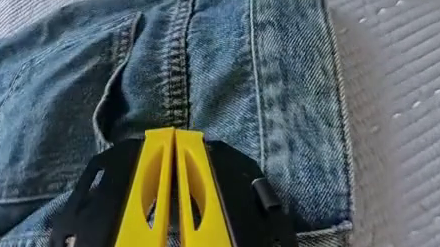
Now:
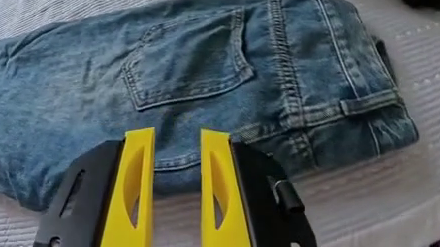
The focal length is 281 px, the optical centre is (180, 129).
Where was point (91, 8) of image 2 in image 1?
out of view
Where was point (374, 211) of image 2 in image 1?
out of view
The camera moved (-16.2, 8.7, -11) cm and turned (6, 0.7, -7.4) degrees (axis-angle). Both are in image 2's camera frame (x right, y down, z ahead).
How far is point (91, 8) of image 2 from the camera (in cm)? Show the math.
In image 1: out of view, so can't triangulate
Depth by eye ≈ 49.6 cm
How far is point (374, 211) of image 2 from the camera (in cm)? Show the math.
In image 1: out of view, so can't triangulate
Depth by eye ≈ 23.4 cm
